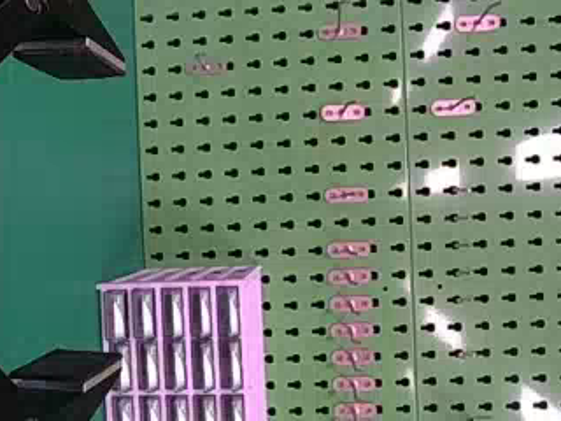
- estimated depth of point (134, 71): 72.0 centimetres
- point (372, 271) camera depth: 71.3 centimetres
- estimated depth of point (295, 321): 70.0 centimetres
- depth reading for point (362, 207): 68.5 centimetres
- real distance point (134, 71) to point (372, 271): 58.4 centimetres
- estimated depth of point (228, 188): 71.1 centimetres
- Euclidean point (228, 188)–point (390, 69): 36.7 centimetres
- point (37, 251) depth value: 46.8 centimetres
